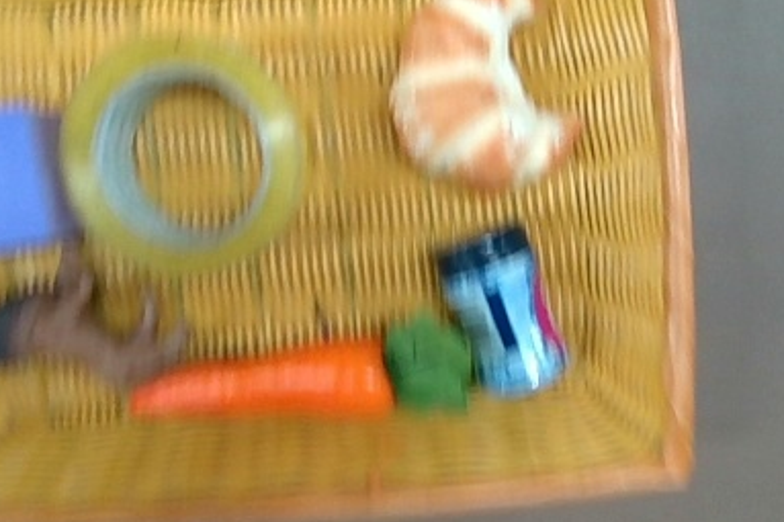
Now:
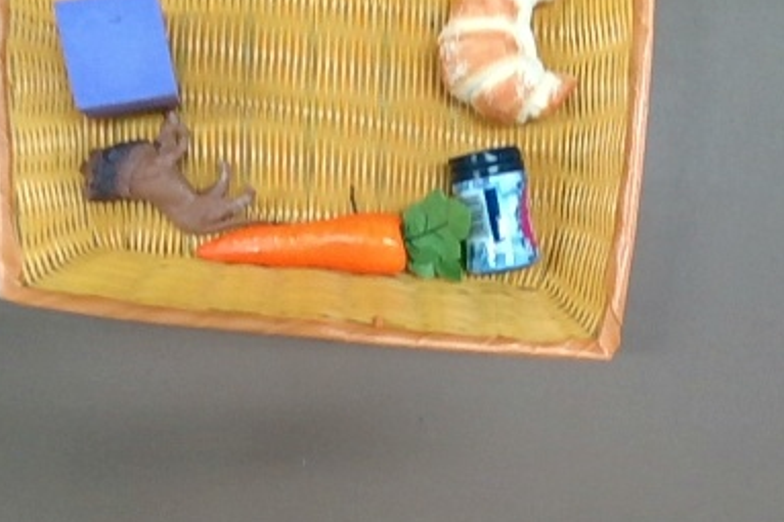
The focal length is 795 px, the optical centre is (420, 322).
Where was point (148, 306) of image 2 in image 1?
[77, 508]
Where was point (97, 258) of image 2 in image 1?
[12, 449]
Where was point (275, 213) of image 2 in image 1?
[225, 343]
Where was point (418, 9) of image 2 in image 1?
[359, 55]
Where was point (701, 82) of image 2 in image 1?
[748, 85]
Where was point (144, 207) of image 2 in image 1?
[62, 362]
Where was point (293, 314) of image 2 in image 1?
[263, 487]
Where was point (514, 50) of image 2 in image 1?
[493, 98]
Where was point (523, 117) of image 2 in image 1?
[519, 182]
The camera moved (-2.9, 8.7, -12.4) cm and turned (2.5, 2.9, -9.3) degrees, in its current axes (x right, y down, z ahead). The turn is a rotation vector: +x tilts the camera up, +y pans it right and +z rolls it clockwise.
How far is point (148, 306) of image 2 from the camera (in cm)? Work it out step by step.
Same point in image 1: (77, 508)
Lens distortion: small
Corrected for the turn = (77, 508) rotated by (-2.5, -2.9, 9.3) degrees = (-5, 486)
Disparity in y = 486 − 306 = 180 px
Pixels from centre = 486 − 322 = 164 px
Depth = (focal length × move down − pixels from centre × move ahead) ÷ disparity = (795 × 8.7 − 164 × (-12.4)) ÷ 180 = (6916.5 − (-2033.6)) ÷ 180 = 8950.1 ÷ 180 = 49.7 cm
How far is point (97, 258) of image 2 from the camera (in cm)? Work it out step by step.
Same point in image 1: (12, 449)
Lens distortion: small
Corrected for the turn = (12, 449) rotated by (-2.5, -2.9, 9.3) degrees = (-62, 415)
Disparity in x = -62 − 97 = -159 px
Pixels from centre = -62 − 420 = -482 px
Depth = (focal length × move right − pixels from centre × move ahead) ÷ disparity = (795 × (-2.9) − (-482) × (-12.4)) ÷ (-159) = (-2305.5 − 5976.8) ÷ (-159) = -8282.3 ÷ (-159) = 52.1 cm
